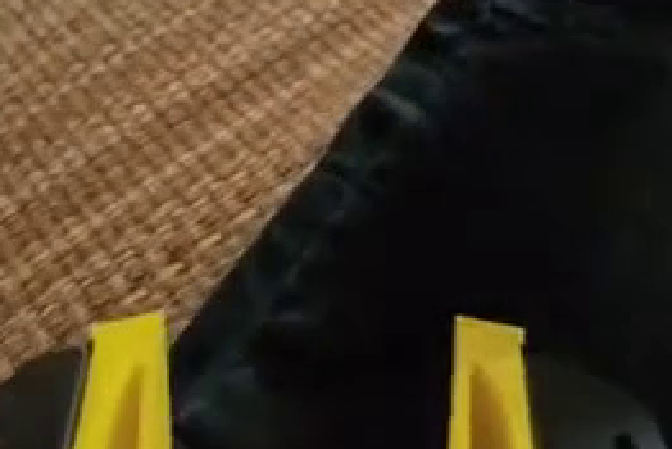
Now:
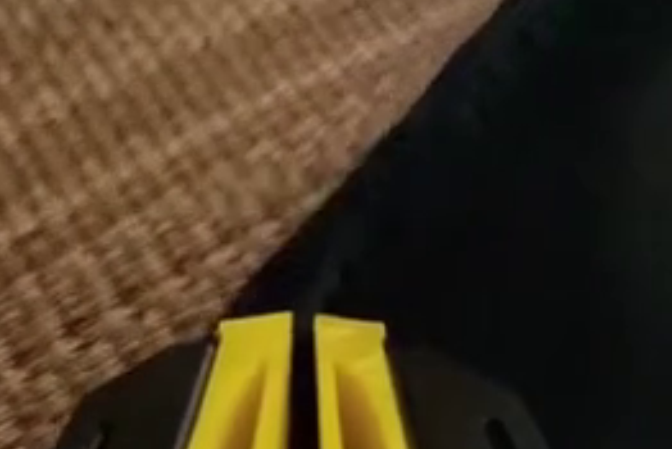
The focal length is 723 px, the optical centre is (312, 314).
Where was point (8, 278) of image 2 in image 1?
out of view
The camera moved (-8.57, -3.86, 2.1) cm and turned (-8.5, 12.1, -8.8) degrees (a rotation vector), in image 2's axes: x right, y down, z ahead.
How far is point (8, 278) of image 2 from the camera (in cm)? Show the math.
Match in image 1: out of view, so can't triangulate
Depth ≈ 19.9 cm
